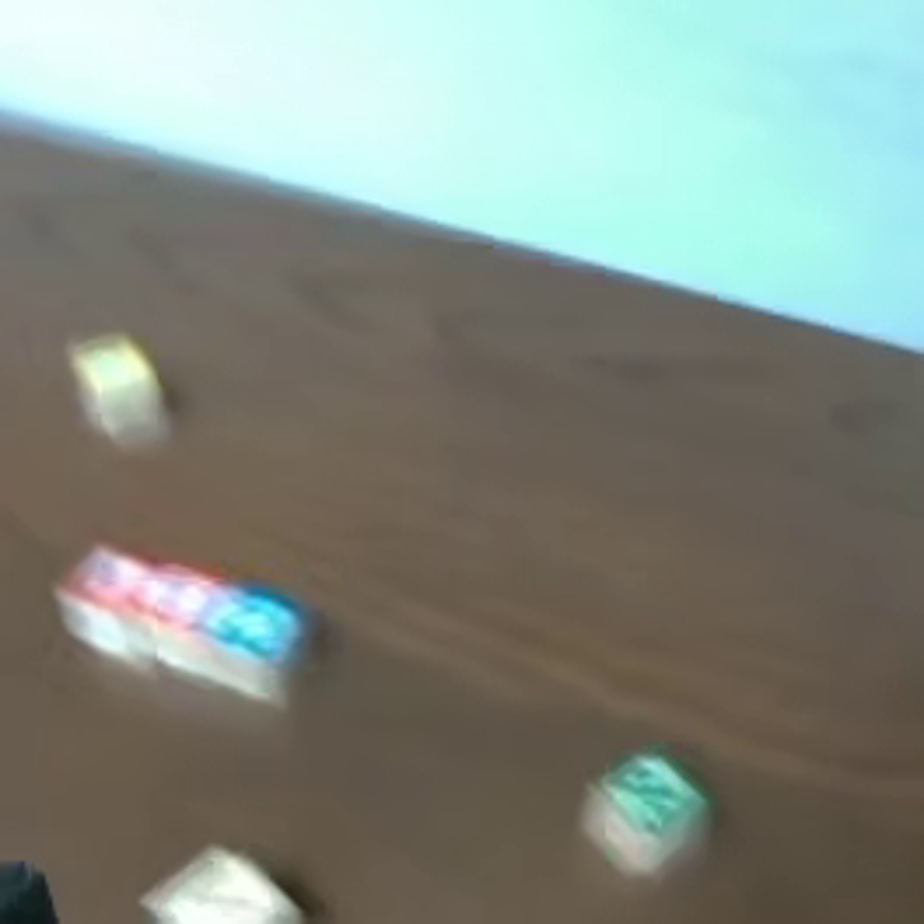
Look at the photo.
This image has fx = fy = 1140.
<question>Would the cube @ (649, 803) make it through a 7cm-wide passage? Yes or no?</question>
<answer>Yes.</answer>
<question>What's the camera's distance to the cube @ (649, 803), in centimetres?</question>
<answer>42.9cm.</answer>
